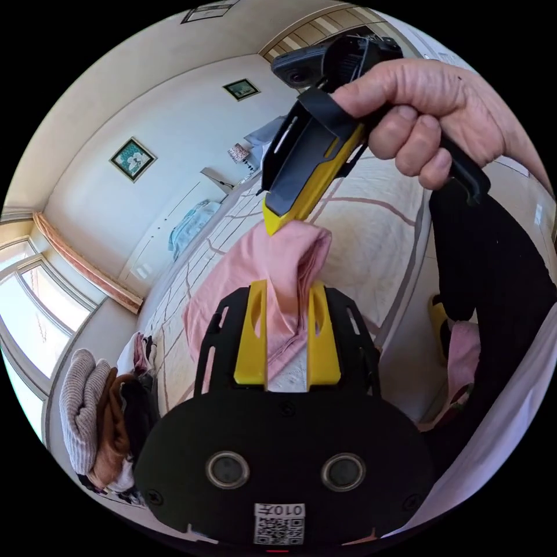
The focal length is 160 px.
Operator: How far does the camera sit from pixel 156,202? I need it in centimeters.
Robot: 165.4 cm
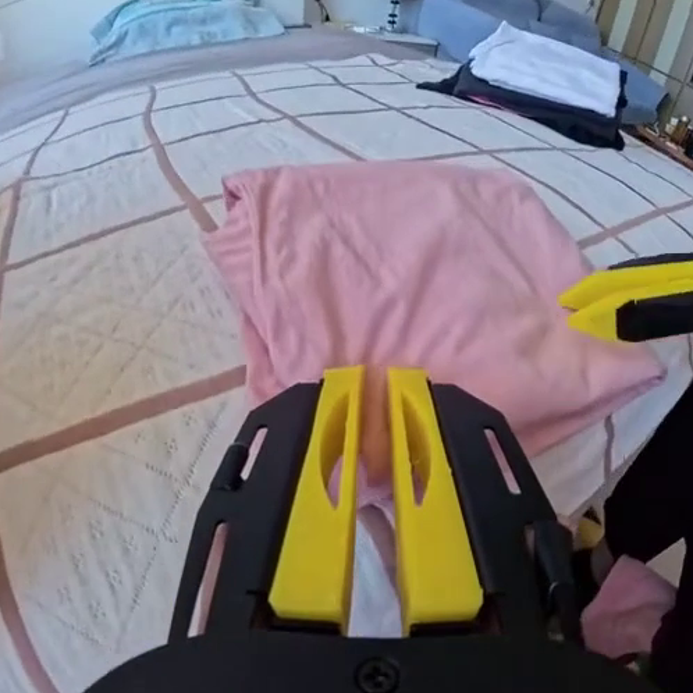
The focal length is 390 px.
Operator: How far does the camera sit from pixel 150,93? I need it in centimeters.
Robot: 65.2 cm
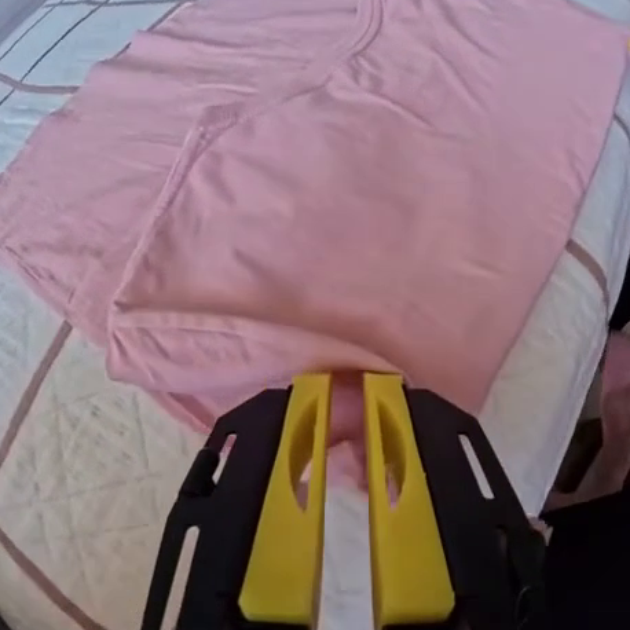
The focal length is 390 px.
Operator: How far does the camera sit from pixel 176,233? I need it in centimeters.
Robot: 25.0 cm
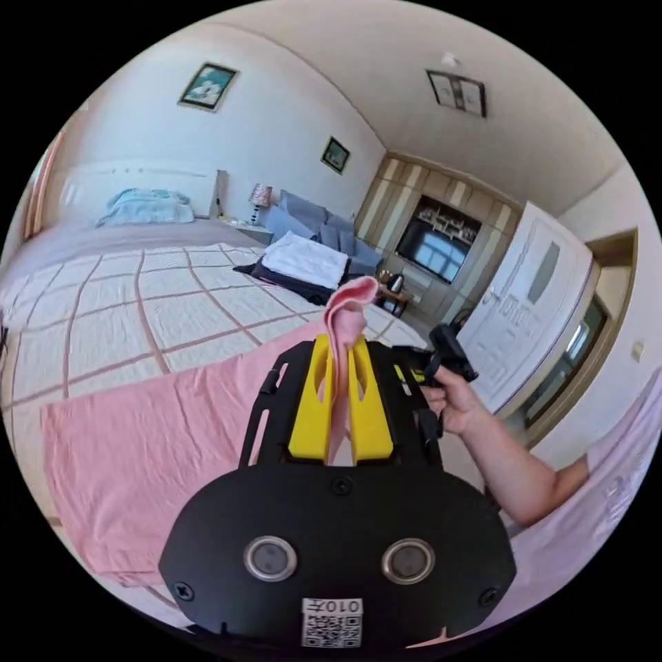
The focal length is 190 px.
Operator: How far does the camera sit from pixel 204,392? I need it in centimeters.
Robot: 23.6 cm
